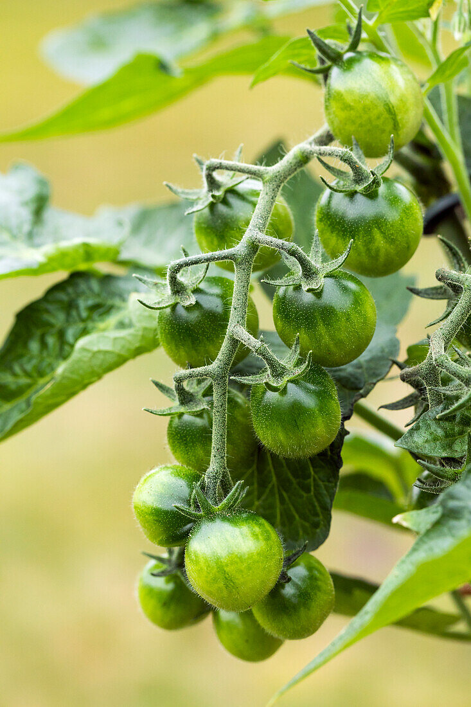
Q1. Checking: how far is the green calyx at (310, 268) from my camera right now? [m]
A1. 0.285

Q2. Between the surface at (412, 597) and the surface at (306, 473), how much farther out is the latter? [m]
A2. 0.077

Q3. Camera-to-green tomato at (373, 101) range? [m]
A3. 0.303

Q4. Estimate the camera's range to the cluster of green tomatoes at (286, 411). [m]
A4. 0.282

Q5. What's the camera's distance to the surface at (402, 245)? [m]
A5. 0.302

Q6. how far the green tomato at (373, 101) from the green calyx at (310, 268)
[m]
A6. 0.054

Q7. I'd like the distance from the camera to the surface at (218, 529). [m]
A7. 0.276

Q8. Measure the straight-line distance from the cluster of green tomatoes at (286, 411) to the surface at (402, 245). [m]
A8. 0.059

